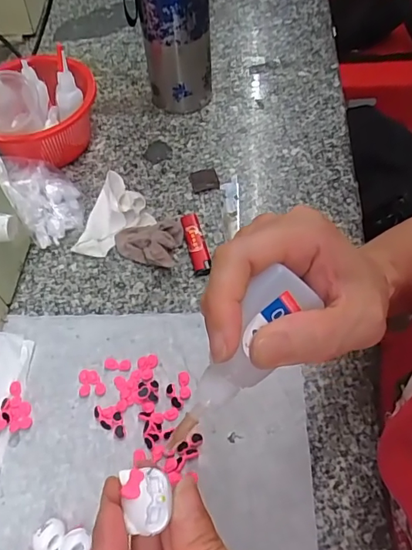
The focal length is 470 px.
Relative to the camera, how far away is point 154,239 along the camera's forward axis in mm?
477

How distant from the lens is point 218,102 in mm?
624

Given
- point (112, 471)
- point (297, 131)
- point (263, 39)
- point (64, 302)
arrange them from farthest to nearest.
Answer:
point (263, 39) → point (297, 131) → point (64, 302) → point (112, 471)

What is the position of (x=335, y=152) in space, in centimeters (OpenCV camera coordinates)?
(15.4, -14.6, 56.7)

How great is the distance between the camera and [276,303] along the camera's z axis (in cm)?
19.2

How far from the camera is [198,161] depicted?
56.8 cm

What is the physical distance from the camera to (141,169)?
1.862ft

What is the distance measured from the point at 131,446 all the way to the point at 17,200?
0.926ft

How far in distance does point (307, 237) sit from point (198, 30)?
0.428 m

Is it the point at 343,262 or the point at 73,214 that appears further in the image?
the point at 73,214

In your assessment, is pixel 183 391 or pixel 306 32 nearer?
pixel 183 391

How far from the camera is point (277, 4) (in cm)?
74.6

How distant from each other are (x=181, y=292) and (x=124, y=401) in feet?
0.405

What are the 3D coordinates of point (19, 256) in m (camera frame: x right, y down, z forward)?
(-0.195, -0.019, 0.482)

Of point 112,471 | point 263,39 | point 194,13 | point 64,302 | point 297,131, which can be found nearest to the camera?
point 112,471

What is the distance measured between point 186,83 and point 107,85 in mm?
140

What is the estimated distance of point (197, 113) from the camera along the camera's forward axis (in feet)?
2.016

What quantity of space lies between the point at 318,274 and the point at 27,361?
32.1cm

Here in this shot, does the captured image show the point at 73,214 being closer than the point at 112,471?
No

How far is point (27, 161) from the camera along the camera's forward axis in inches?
20.37

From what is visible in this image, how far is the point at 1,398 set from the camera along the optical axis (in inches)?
16.16

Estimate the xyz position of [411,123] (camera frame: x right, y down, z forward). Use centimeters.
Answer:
(45.9, -33.9, 107.6)

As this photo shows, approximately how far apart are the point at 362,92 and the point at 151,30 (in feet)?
2.109
